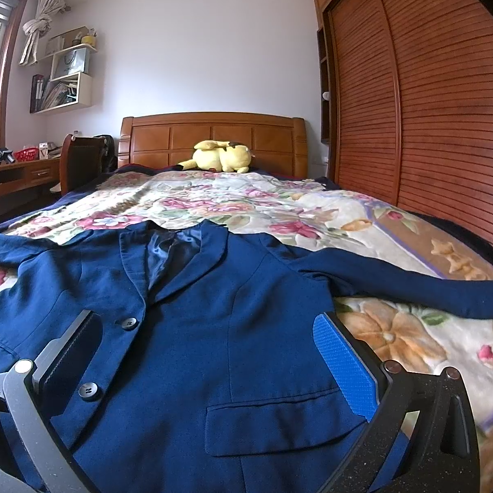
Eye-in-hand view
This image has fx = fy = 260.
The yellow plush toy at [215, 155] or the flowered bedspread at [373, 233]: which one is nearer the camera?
the flowered bedspread

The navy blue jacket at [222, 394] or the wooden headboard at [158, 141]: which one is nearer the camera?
the navy blue jacket

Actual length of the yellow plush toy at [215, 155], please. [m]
roughly 0.374 meters

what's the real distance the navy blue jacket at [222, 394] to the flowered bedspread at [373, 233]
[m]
roughly 0.562 meters

